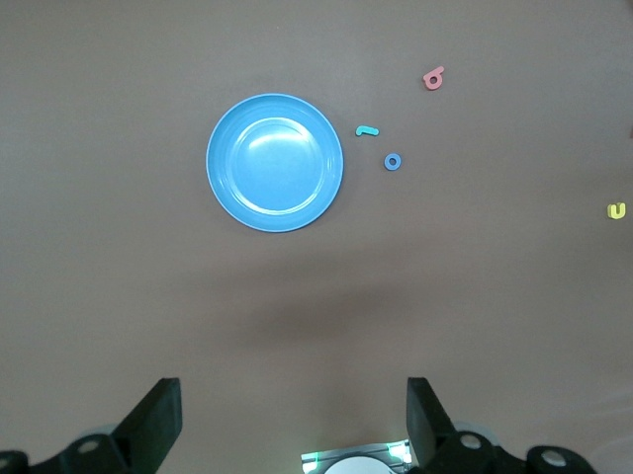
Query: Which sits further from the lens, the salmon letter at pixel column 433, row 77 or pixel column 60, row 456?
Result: The salmon letter at pixel column 433, row 77.
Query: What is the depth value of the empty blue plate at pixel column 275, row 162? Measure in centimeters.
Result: 57.1 cm.
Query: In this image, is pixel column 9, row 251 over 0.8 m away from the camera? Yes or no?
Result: No.
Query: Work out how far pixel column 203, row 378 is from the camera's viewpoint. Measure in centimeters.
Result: 63.7 cm.
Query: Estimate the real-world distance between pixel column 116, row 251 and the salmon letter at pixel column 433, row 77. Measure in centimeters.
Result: 54.8 cm.
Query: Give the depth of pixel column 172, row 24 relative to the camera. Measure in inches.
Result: 21.1 in.
